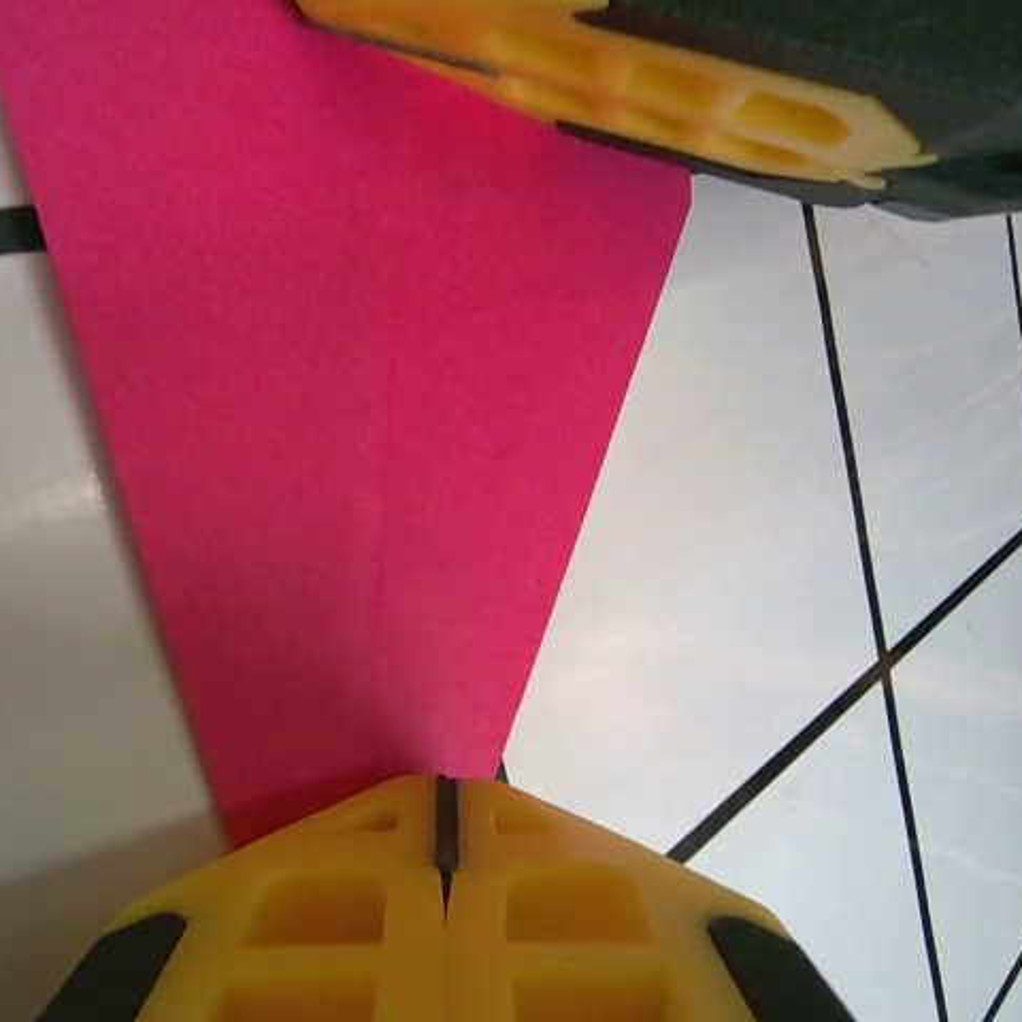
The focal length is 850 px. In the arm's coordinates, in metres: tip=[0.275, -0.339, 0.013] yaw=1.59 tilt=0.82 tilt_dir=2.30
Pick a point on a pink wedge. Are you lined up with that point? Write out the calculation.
Pink wedge: at (375, 426)
Where the gripper would land, going straight down: (422, 812)
Error right in the picture: about -0.007 m
Error up in the picture: about 0.044 m
Picture right, in the arm's axes = (cos(yaw), sin(yaw)) = (cos(1.59), sin(1.59)) = (-0.019, 1.000)
Picture up, in the arm's axes = (-sin(yaw), cos(yaw)) = (-1.000, -0.019)
Move = error right * picture right + error up * picture up = -0.007 * (-0.019, 1.000) + 0.044 * (-1.000, -0.019) = (-0.044, -0.008) m
New position = tip + move = (0.275, -0.339) + (-0.044, -0.008) = (0.231, -0.347) m
Length of the move = sqrt((-0.044)^2 + (-0.008)^2) = 0.045 m
Lined up (within 0.02 m)? 0.045 >= 0.02, so no
